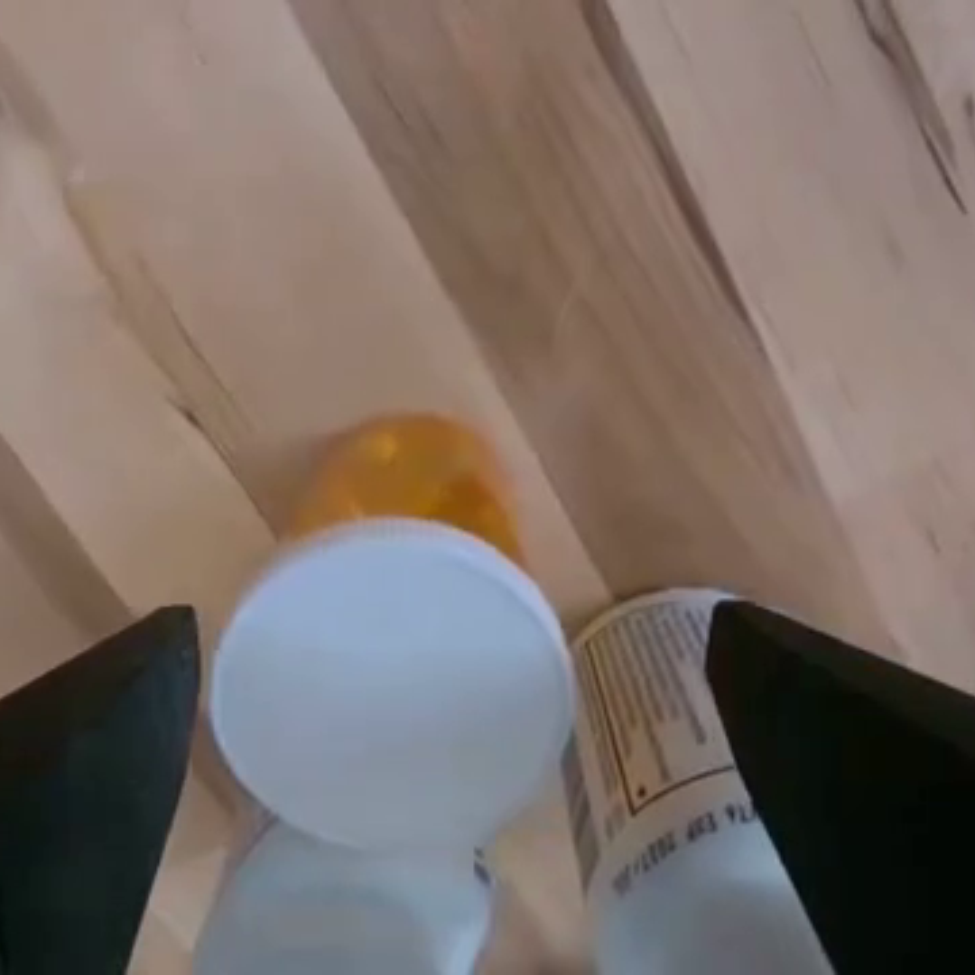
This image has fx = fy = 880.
Question: Is a right pan the correct fix for the white bottle at <694, 903> being off-centre? Answer in JSON.
Answer: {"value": "yes"}

Question: With columns numbered from the right edge, is the column shift that would bring the white bottle at <694, 903> to the centre negative or positive? Answer in JSON.
Answer: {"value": "positive"}

